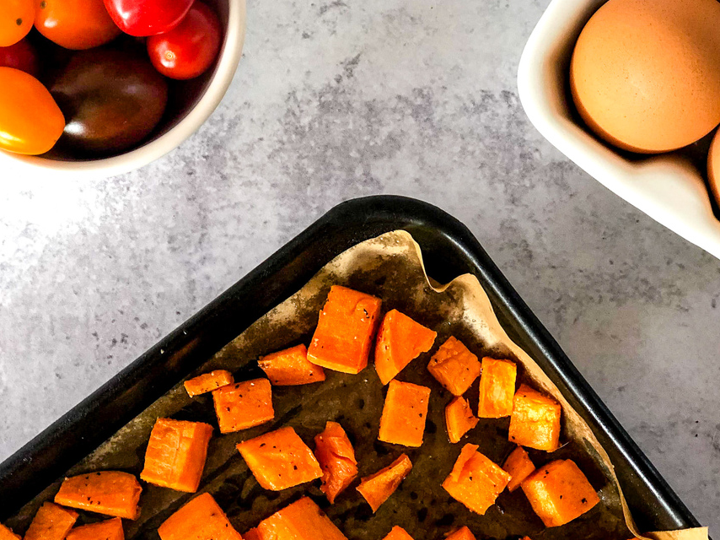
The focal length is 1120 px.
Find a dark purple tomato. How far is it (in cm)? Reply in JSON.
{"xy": [109, 99], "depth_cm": 29.9}
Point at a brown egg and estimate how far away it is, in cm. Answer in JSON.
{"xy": [657, 67], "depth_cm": 27.5}
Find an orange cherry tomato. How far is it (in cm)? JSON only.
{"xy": [12, 110], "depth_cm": 28.7}
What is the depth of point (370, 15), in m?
0.344
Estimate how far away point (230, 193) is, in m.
0.344
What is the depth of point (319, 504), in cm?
33.8
